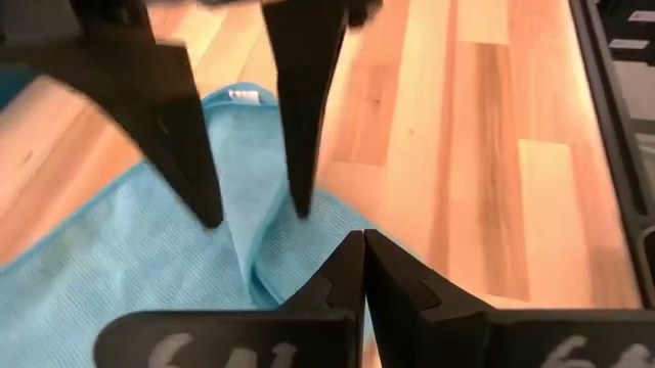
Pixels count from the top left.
Query: Camera distance of the spot at pixel 494,212? Answer in a sentence.
Result: The depth of the spot at pixel 494,212 is 8.1 in.
Query: What's the distance from my viewpoint to the spot at pixel 98,300? Answer in a sentence.
Result: From the lens, the spot at pixel 98,300 is about 7.6 in away.
Query: Let me know the depth of the spot at pixel 407,165. Answer in a sentence.
Result: The distance between the lens and the spot at pixel 407,165 is 8.9 in.
